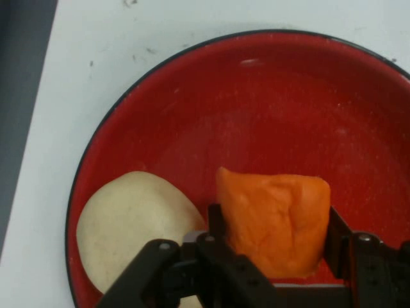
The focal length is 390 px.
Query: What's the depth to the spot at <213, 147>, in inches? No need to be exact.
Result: about 10 inches
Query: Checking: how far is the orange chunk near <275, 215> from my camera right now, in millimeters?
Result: about 155 millimeters
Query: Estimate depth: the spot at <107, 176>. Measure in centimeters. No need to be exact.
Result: about 24 centimeters
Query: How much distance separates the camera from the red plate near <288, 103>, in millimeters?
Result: about 258 millimeters
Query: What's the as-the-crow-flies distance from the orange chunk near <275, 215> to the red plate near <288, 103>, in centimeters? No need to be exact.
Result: about 12 centimeters
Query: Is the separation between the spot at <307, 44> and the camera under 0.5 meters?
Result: yes
